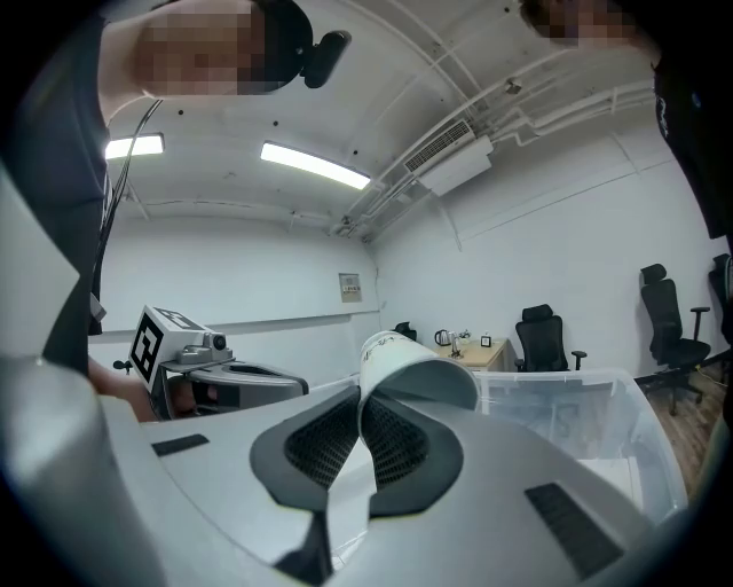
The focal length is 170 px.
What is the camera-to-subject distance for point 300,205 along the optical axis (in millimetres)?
2366

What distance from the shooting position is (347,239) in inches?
128.56

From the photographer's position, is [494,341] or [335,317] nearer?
[494,341]

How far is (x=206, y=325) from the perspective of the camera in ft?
5.687

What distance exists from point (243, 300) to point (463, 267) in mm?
3021

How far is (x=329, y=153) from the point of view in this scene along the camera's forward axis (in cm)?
178.0

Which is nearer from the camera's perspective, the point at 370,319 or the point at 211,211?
the point at 211,211

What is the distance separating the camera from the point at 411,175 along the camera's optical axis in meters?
2.057

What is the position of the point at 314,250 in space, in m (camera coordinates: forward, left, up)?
(2.815, 0.844, 0.793)

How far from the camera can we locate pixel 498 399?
0.266 metres

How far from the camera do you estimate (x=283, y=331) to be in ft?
7.653

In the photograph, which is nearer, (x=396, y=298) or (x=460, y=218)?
(x=460, y=218)

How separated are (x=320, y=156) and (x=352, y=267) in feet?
6.533

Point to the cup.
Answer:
[407, 374]

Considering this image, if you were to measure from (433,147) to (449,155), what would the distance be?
231 millimetres

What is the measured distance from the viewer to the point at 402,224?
294.9 cm

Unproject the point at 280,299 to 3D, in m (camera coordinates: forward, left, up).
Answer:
(2.352, 1.213, -0.034)

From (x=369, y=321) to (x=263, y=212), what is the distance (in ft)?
8.345
